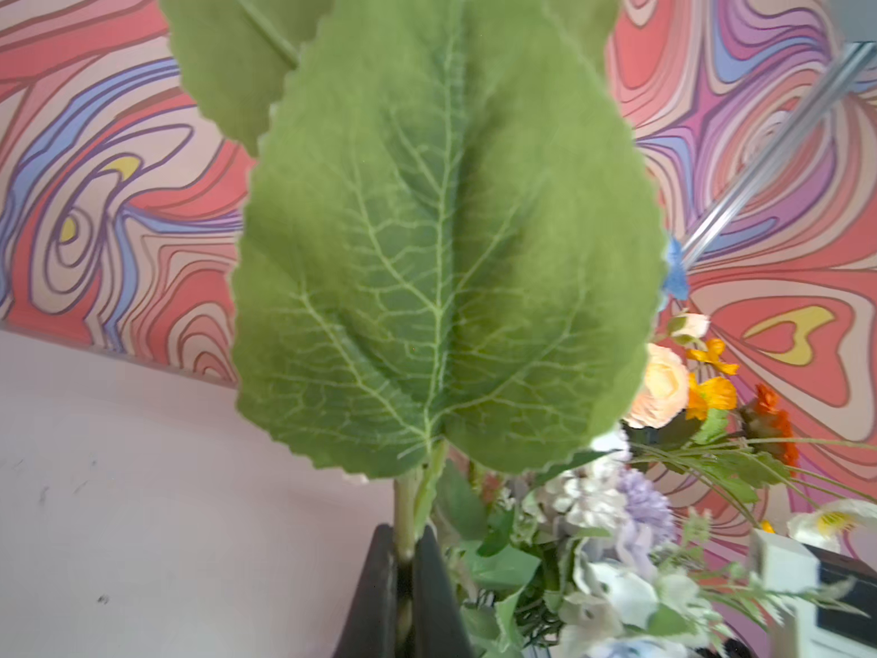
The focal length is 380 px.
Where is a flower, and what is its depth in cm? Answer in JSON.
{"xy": [658, 404], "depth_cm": 35.1}
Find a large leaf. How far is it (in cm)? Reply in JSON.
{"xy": [402, 236], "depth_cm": 5.7}
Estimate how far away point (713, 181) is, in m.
0.725
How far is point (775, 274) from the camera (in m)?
0.653
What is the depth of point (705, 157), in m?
0.696
